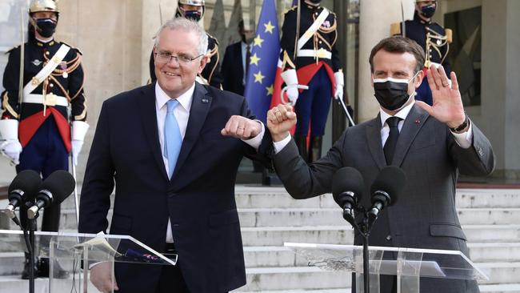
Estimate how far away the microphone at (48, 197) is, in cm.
659.0
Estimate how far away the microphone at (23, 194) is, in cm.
656.6
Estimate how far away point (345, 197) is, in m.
6.207
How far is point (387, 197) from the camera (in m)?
6.195
